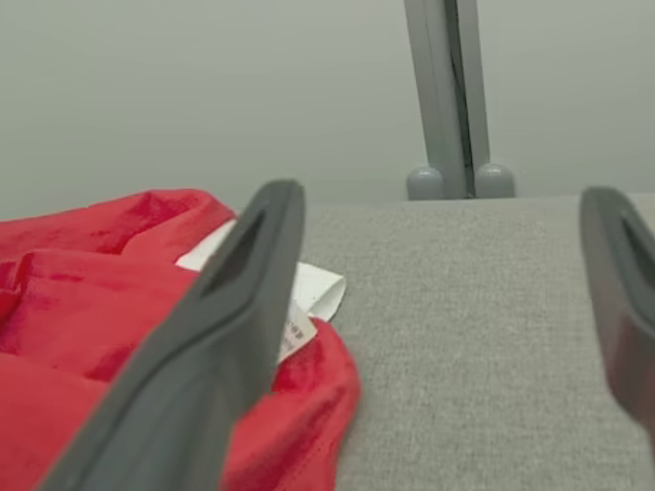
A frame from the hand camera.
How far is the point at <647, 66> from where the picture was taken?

roughly 56.9 cm

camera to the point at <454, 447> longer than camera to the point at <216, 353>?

yep

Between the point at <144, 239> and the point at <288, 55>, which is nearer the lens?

the point at <144, 239>

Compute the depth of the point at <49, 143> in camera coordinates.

roughly 80.6 cm

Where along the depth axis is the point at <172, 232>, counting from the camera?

roughly 34.0 cm

